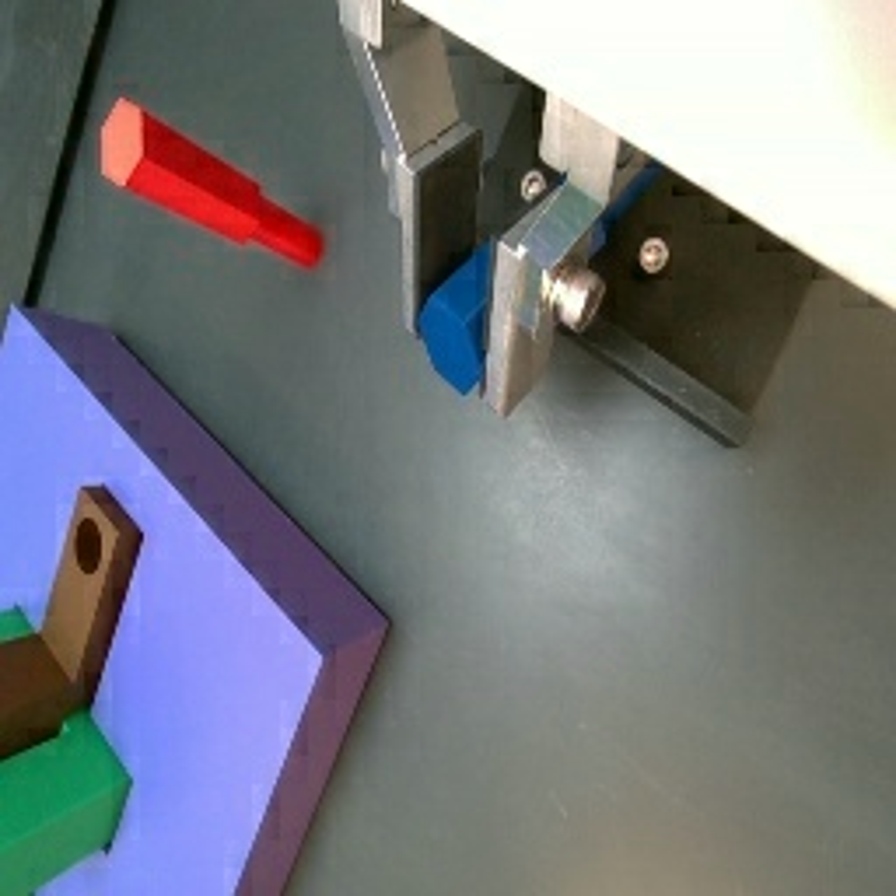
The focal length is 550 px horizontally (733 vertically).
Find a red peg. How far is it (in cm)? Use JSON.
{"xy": [141, 155], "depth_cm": 17.6}
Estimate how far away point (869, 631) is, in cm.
17.7
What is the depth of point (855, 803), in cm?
17.8
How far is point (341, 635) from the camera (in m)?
0.217
